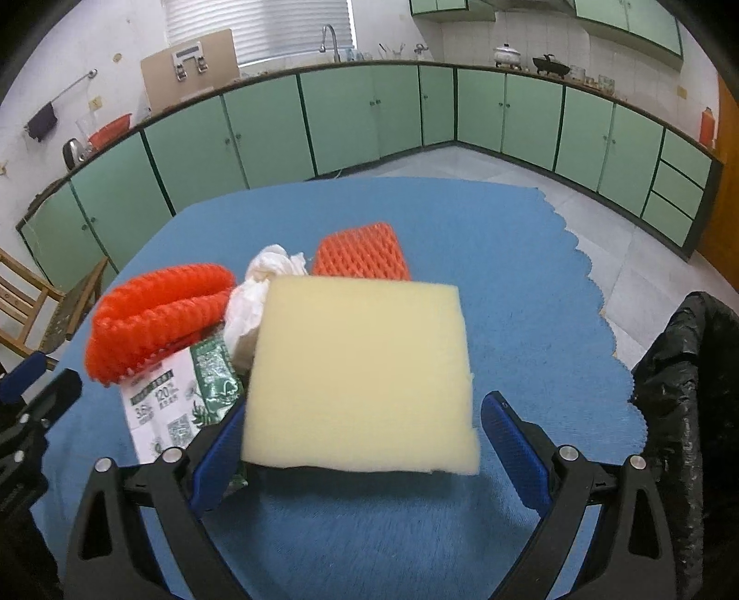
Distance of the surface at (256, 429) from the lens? 8.8 cm
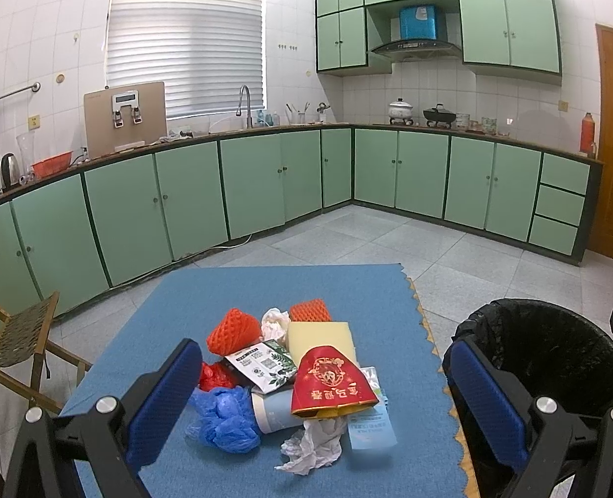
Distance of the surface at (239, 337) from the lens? 36.5 cm
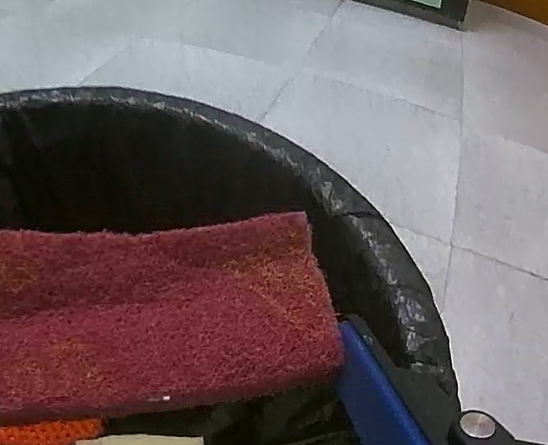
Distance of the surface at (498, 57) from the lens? 168.2 cm
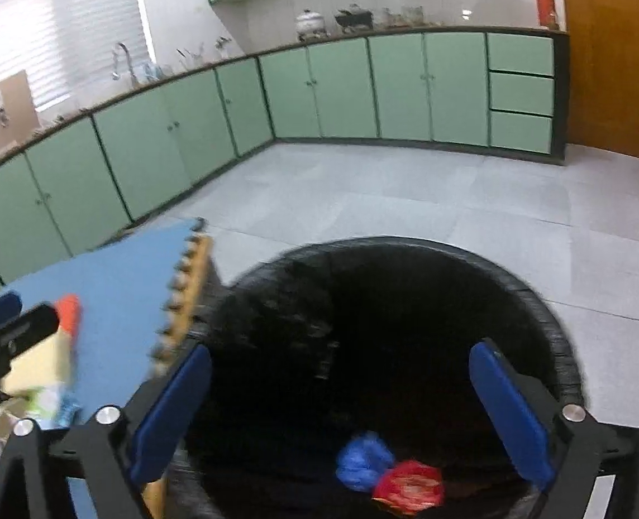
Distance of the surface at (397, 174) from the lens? 177.2 cm
